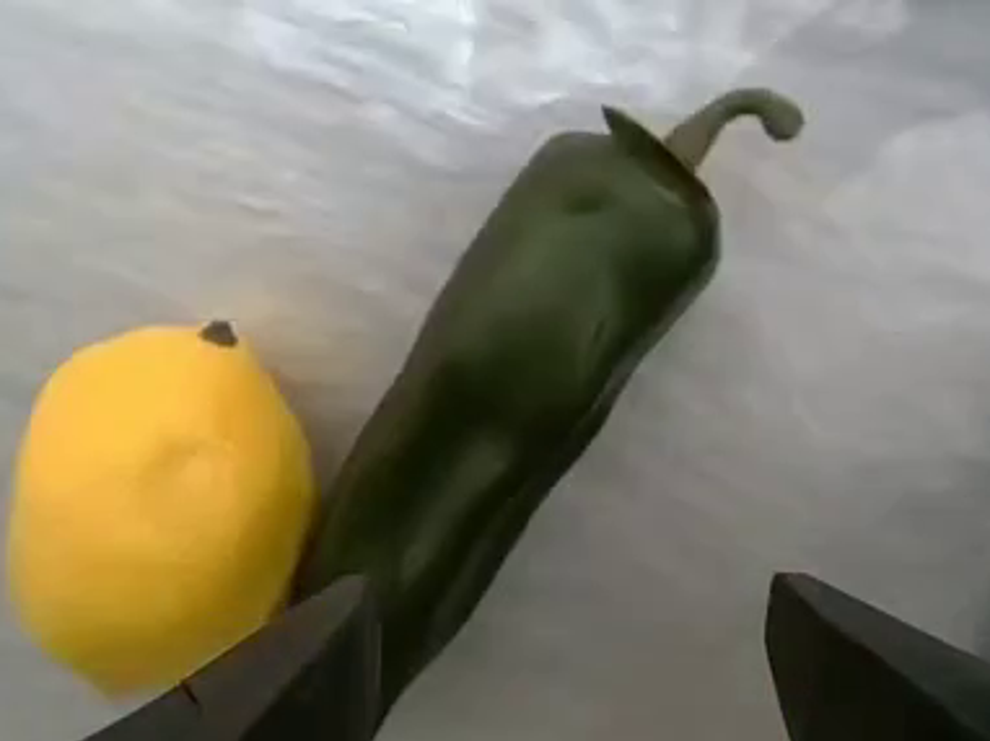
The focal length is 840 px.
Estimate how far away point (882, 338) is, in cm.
16.9
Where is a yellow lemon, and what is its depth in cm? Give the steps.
Location: (159, 506)
Opposite edges: (8, 594), (291, 411)
Size in the image = √((291 − 8)² + (594 − 411)²) = 337 px
Physical size ≈ 5.5 cm
Depth = focal length × physical size / size in the image = 840 × 5.5 / 337 = 13.7 cm
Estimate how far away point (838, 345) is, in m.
0.170
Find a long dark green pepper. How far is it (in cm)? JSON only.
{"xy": [514, 389], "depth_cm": 13.5}
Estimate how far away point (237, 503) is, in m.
0.132
